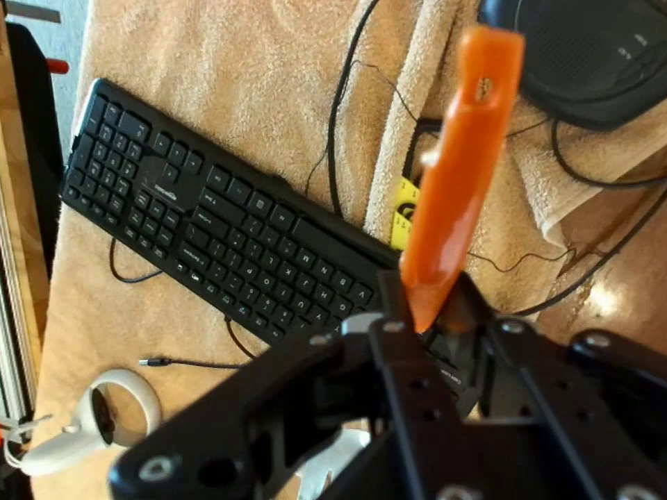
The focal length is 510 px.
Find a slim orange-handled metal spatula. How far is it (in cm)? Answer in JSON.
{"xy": [459, 174], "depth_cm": 12.8}
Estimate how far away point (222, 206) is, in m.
0.46
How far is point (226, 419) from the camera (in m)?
0.09
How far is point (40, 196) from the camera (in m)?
0.67
